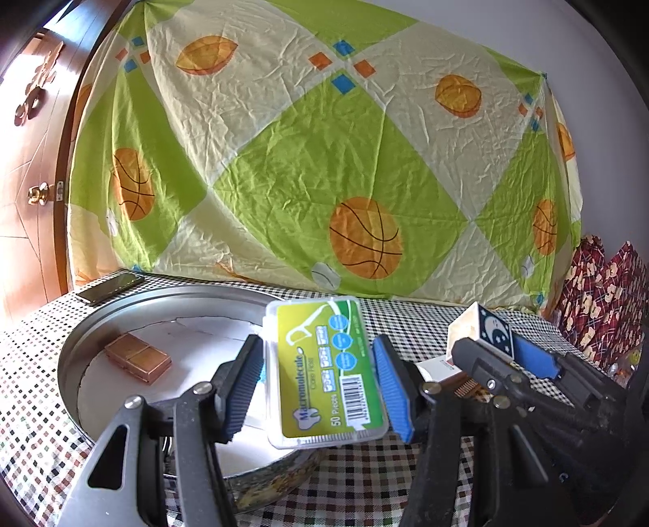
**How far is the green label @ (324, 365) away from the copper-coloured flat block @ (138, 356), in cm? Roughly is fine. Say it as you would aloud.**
twenty-one centimetres

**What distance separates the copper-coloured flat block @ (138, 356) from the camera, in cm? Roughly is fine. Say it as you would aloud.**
twenty centimetres

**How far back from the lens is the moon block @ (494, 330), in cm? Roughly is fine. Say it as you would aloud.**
twelve centimetres

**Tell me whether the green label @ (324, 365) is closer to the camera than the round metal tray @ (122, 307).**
yes

